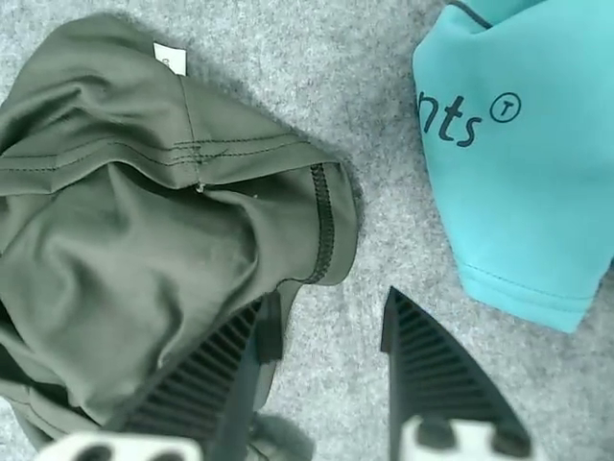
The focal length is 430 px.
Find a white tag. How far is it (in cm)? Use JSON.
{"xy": [170, 60], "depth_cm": 20.2}
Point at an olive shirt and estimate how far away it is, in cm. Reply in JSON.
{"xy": [145, 250], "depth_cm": 17.9}
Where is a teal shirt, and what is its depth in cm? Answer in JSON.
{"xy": [523, 202], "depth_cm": 16.8}
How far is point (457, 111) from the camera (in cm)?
16.7
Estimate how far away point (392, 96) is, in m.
0.20
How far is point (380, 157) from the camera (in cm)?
19.9
